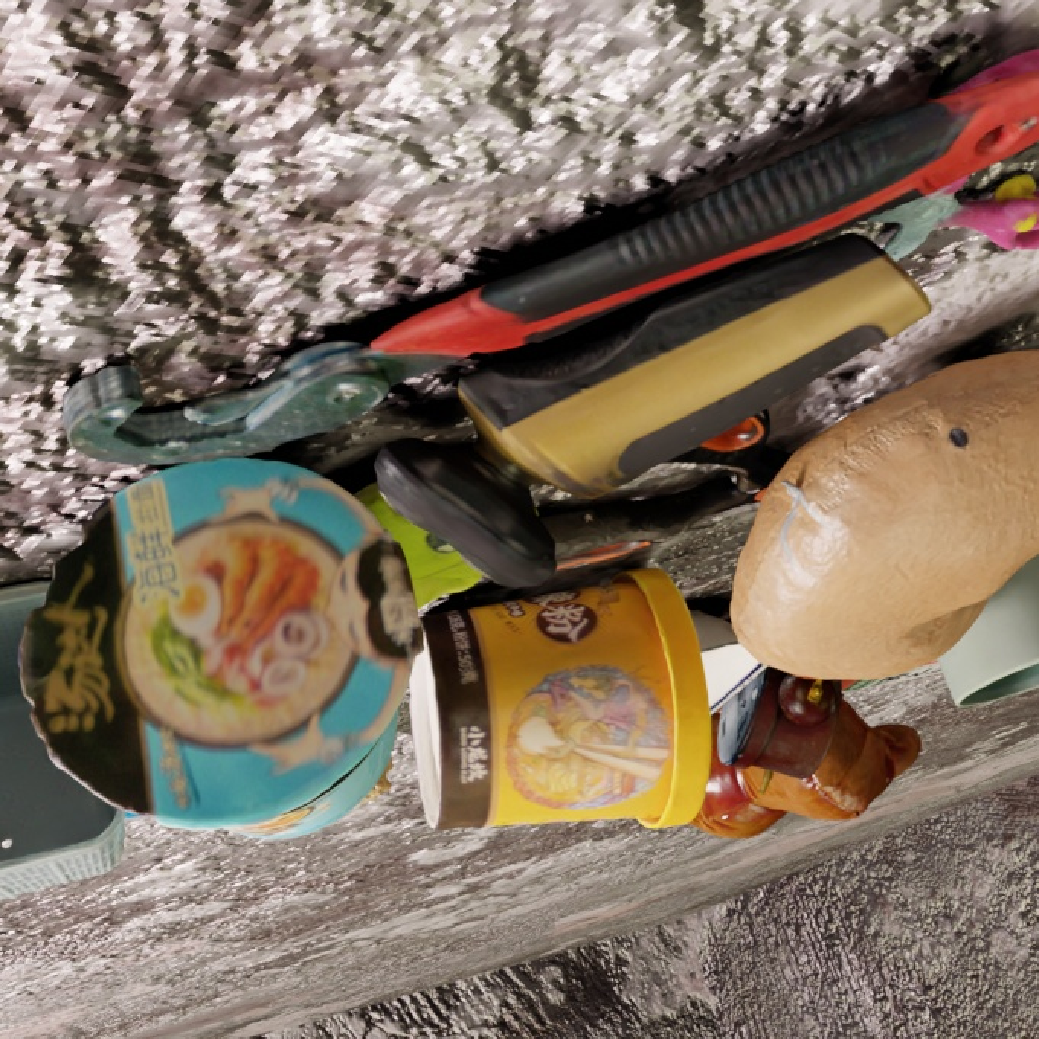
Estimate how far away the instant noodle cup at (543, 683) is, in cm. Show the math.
Edges: (410, 700), (710, 700)
True size across the line of sight ~ 13.5 cm
Size in pixels = 710 - 410 = 300 px
Focal length ~ 1400 px
Distance from the camera = focal length * true size / size in pixels = 1400 * 13.5 / 300 = 63.0 cm
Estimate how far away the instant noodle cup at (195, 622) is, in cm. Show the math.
Edges: (21, 642), (418, 642)
True size across the line of sight ~ 12.8 cm
Size in pixels = 418 - 21 = 397 px
Distance from the camera = focal length * true size / size in pixels = 1400 * 12.8 / 397 = 45.1 cm
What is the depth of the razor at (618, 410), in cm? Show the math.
Edges: (432, 533), (860, 235)
True size across the line of sight ~ 15.3 cm
Size in pixels = sqrt((860 - 432)**2 + (533 - 235)**2) = 522 px
Distance from the camera = focal length * true size / size in pixels = 1400 * 15.3 / 522 = 41.0 cm
